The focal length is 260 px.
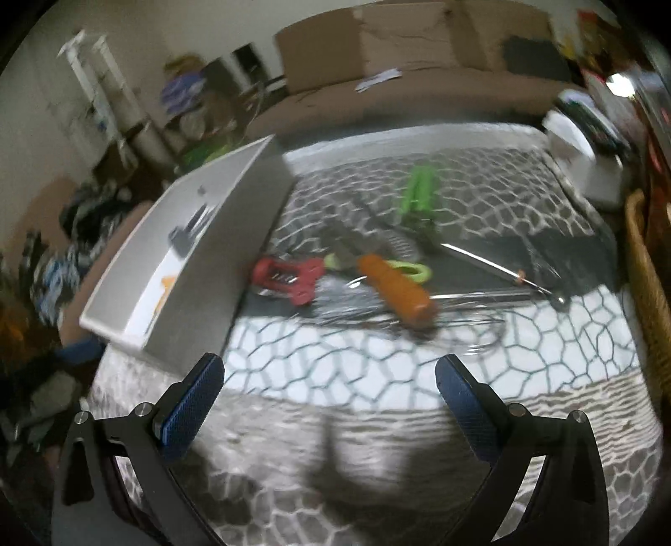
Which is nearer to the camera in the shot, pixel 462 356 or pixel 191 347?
pixel 462 356

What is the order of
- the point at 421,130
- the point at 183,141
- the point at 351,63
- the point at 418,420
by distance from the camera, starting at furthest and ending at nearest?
the point at 183,141 > the point at 351,63 > the point at 421,130 > the point at 418,420

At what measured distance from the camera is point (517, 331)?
7.45 inches

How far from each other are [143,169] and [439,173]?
3.695 ft

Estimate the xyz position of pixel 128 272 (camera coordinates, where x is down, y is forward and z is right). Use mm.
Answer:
(-13, 410, -409)

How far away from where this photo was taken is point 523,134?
1.210ft

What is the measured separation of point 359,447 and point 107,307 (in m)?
0.492

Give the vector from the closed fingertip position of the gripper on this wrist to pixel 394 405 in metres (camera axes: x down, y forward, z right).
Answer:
(0.070, 0.065, 0.053)

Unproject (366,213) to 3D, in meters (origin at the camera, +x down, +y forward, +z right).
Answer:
(-0.093, 0.358, 0.053)

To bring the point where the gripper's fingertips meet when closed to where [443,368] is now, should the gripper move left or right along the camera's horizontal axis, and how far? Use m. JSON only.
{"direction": "right", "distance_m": 0.048}

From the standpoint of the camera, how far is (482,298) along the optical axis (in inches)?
8.54

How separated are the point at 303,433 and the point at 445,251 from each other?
23.5 centimetres

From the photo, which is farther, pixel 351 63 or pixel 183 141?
pixel 183 141

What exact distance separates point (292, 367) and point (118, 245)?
971 mm

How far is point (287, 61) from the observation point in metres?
1.194

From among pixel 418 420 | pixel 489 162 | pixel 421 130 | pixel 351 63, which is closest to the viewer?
pixel 418 420

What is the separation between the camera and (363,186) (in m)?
0.404

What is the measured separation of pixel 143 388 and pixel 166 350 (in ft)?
0.577

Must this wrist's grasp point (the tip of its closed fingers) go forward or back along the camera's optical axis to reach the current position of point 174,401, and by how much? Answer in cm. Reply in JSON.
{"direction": "back", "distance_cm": 6.1}

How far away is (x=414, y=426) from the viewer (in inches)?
6.96

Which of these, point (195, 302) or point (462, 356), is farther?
point (195, 302)

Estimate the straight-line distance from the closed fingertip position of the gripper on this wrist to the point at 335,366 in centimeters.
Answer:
11.5

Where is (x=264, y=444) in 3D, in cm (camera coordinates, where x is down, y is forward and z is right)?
(15.6, 20.3, -6.1)

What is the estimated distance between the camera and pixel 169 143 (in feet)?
3.662

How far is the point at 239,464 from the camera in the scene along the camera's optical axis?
0.194 meters

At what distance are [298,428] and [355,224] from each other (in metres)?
0.262

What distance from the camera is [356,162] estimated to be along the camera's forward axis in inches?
18.25
